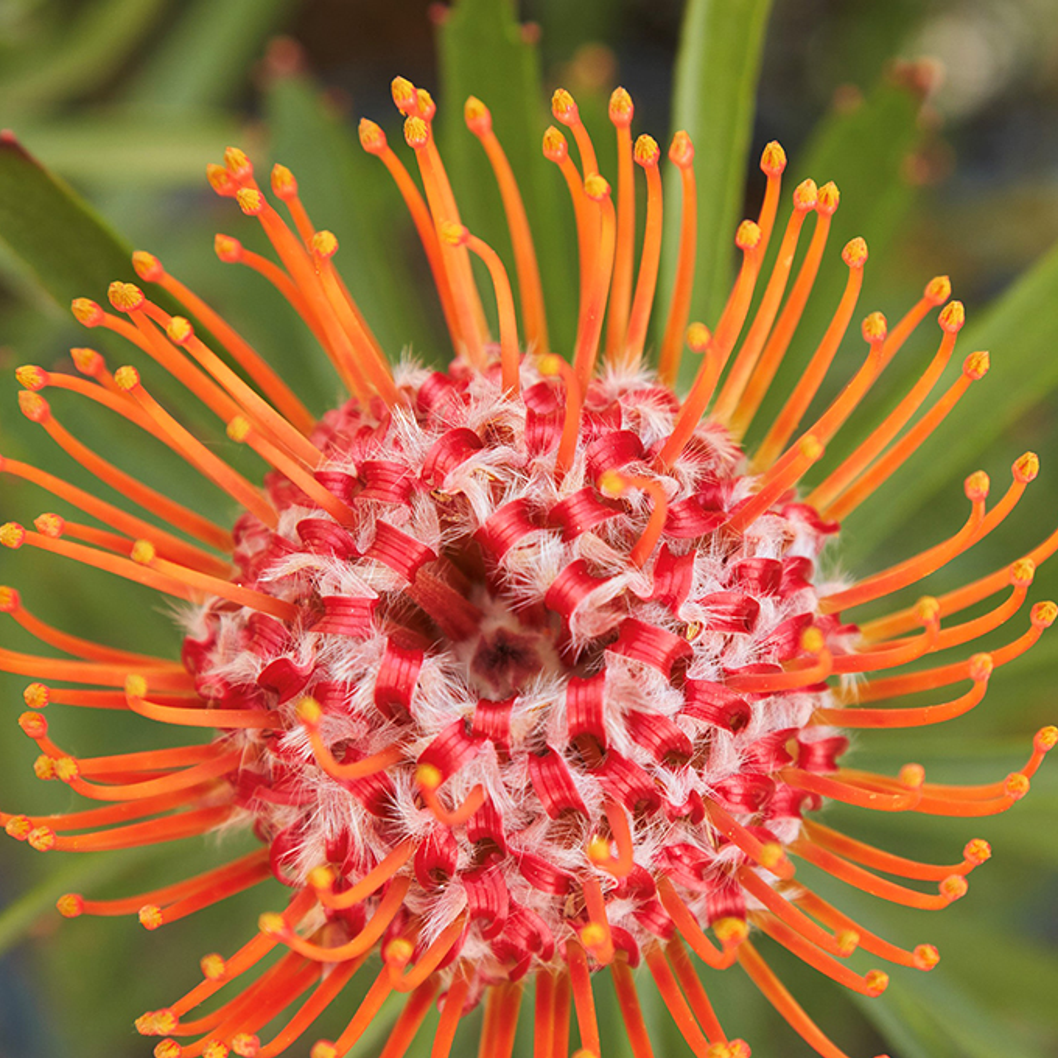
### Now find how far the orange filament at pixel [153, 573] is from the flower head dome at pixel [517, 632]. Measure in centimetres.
around 3 cm

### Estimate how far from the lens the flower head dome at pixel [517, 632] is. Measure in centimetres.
around 16 cm

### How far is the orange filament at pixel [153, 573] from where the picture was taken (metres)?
around 0.15 m

